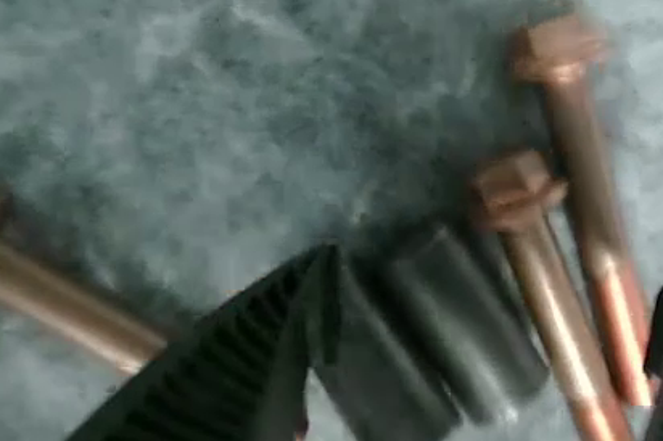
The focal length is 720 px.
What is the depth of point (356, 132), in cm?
13.2
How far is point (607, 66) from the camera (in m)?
0.139
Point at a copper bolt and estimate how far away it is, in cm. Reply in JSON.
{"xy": [554, 53], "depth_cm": 12.4}
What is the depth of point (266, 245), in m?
0.130
